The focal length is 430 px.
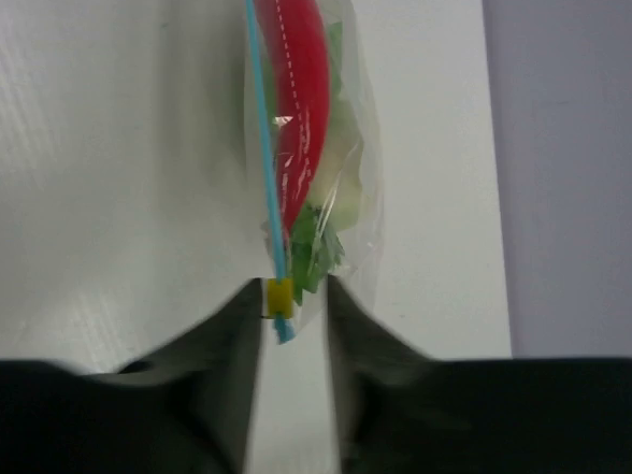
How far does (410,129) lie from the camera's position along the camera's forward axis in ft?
1.25

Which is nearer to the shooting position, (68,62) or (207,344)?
(207,344)

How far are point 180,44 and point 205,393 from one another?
0.24 m

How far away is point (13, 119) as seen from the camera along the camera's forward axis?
0.20 m

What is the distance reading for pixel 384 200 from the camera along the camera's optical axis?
14.43 inches

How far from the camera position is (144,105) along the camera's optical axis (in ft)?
0.78

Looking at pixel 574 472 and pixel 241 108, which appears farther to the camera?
pixel 241 108

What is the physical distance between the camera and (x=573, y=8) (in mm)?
403

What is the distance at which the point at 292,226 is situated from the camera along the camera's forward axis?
0.569 feet

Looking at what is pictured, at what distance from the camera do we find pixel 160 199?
247 mm

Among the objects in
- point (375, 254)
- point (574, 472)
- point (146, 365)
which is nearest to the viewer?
point (574, 472)

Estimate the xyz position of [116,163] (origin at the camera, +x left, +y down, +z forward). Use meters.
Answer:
(0.110, -0.040, 0.230)

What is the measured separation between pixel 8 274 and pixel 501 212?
0.48m

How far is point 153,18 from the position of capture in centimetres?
23.7

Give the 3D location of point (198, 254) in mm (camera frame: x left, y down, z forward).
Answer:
(73, 11, 264)

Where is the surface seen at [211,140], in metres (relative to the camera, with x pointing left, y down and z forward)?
(0.066, -0.061, 0.264)

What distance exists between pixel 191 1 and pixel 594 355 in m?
0.52

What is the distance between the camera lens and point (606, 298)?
1.473 ft

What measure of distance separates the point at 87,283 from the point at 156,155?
80 millimetres

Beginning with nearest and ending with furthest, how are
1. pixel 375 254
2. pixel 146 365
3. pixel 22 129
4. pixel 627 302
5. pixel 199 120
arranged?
pixel 146 365
pixel 22 129
pixel 199 120
pixel 375 254
pixel 627 302

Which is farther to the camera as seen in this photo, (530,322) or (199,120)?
(530,322)

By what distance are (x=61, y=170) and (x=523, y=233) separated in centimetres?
47.2

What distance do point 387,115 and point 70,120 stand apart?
243mm
